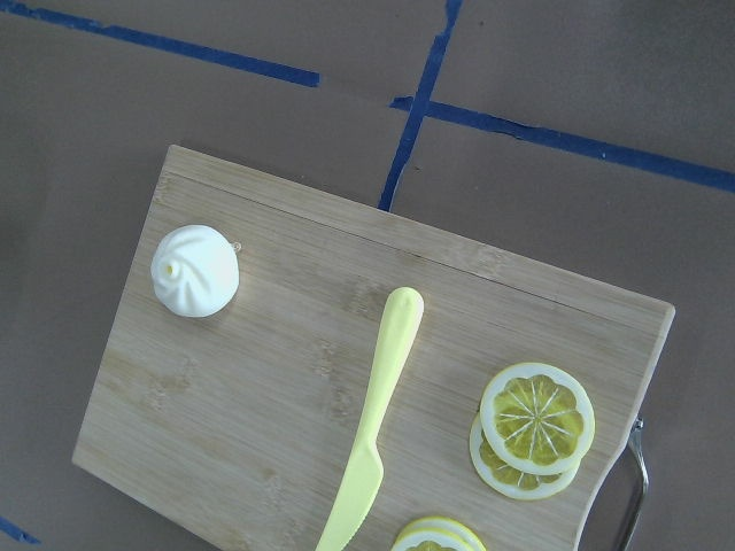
The spot at (222, 227) is how far from the spot at (651, 476), in centimeters? No need to be exact.
29

Find the real distance, not the image one, between the spot at (489, 155) and the spot at (415, 511). Use centimeters. No need to be exact.
21

I'd like to know the distance between the spot at (120, 52) and the spot at (138, 440). Use centimeters. No need to be exact.
29

